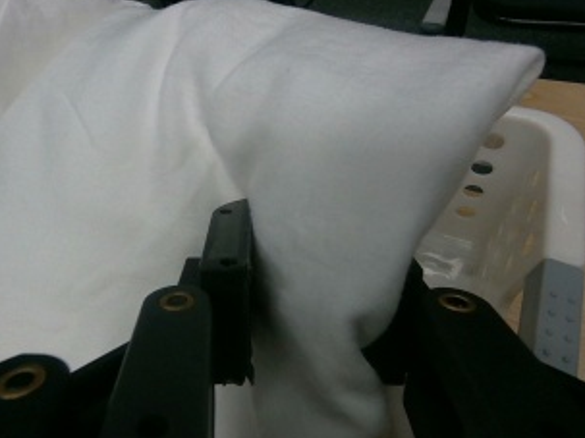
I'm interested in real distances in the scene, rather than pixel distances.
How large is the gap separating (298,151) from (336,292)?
0.030 metres

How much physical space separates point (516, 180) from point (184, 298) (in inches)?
6.39

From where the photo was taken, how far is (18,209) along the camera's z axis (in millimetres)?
122

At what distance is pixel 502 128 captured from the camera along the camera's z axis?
0.175 meters

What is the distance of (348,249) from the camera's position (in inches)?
3.29

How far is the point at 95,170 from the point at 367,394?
0.098 m

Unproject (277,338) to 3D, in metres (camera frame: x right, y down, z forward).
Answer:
(-0.004, 0.026, 0.090)

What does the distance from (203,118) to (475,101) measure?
70mm

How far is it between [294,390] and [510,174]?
0.145 meters

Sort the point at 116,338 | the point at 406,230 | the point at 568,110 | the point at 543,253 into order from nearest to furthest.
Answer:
the point at 406,230 < the point at 116,338 < the point at 543,253 < the point at 568,110

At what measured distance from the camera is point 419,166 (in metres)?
0.076

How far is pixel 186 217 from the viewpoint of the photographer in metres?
0.114

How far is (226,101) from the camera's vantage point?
0.107 m

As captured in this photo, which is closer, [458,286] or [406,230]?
[406,230]

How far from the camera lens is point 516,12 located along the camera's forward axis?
666 mm

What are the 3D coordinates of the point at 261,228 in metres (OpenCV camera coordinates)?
(-0.007, 0.002, 0.095)

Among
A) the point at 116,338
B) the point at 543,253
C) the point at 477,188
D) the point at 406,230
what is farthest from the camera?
the point at 477,188

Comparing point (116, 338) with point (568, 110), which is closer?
point (116, 338)

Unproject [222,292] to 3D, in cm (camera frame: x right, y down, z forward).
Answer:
(-1.3, 1.4, 7.7)

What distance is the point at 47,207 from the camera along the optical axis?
0.402 feet

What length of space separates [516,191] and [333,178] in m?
0.133

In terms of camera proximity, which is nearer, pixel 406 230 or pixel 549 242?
pixel 406 230

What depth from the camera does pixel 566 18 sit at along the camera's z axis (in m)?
0.650
